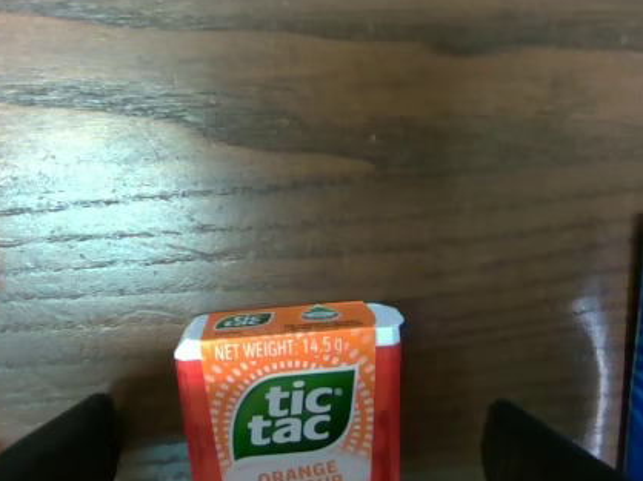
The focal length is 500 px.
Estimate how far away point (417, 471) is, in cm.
10.8
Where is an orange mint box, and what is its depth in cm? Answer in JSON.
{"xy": [289, 369], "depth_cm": 8.4}
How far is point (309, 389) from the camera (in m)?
0.084
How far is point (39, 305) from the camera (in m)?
0.096
